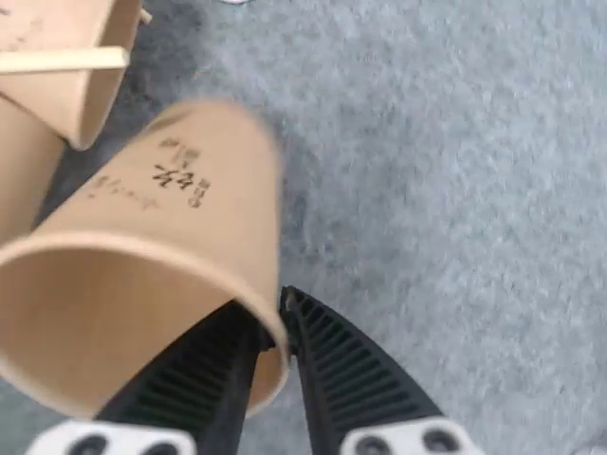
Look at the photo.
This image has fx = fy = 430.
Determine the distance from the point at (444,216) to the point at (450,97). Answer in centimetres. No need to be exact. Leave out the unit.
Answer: 7
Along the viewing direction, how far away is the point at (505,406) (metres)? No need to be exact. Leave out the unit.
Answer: 0.29
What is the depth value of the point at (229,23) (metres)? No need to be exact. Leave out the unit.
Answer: 0.21
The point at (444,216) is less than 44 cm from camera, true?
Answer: yes
